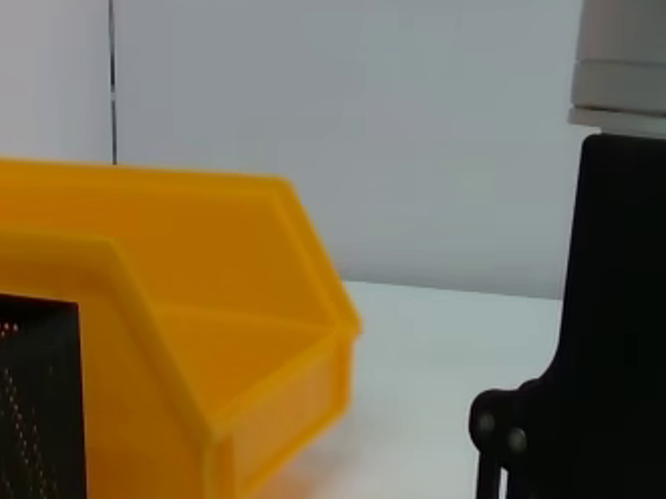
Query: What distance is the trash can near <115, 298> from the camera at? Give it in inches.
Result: Around 15.4 inches
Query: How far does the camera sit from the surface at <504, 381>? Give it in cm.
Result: Around 63.6 centimetres
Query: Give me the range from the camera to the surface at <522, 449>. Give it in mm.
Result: Around 294 millimetres
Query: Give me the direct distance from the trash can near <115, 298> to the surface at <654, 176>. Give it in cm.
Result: Around 19.3 centimetres
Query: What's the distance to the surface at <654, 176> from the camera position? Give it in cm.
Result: Around 25.6 centimetres
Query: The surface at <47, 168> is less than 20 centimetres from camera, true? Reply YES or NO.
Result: NO
